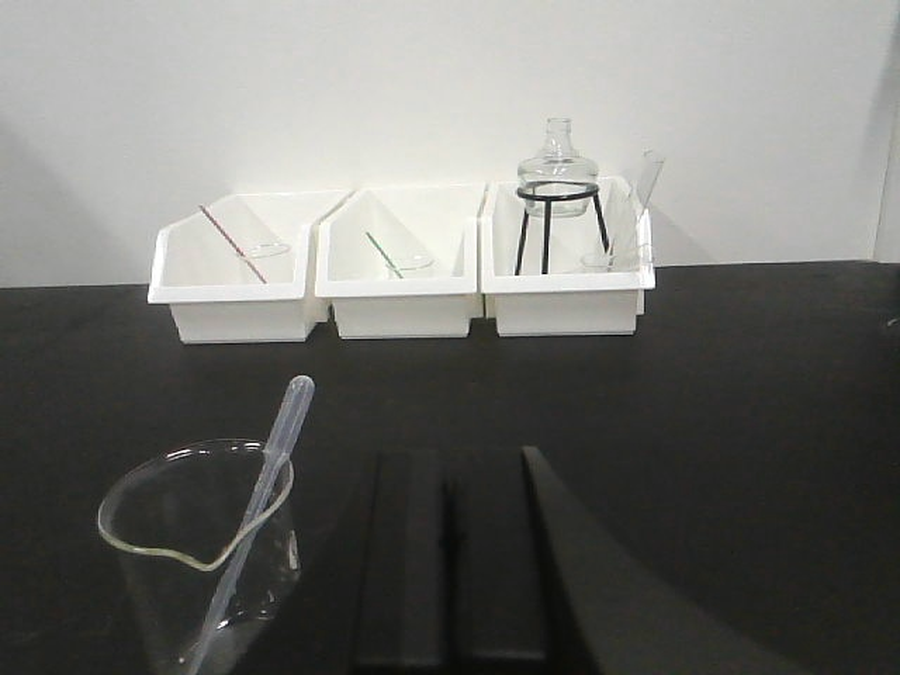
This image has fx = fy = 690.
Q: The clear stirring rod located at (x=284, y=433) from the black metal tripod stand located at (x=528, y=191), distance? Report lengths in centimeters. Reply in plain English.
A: A string stretched from the clear stirring rod located at (x=284, y=433) to the black metal tripod stand located at (x=528, y=191) would measure 42.5 cm.
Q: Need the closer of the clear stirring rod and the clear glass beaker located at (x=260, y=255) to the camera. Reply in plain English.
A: From the camera's viewpoint, the closer of the clear stirring rod and the clear glass beaker located at (x=260, y=255) is the clear stirring rod.
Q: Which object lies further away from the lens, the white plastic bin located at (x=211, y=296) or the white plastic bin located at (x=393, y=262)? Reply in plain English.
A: As for the white plastic bin located at (x=211, y=296) and the white plastic bin located at (x=393, y=262), the farther away is the white plastic bin located at (x=393, y=262).
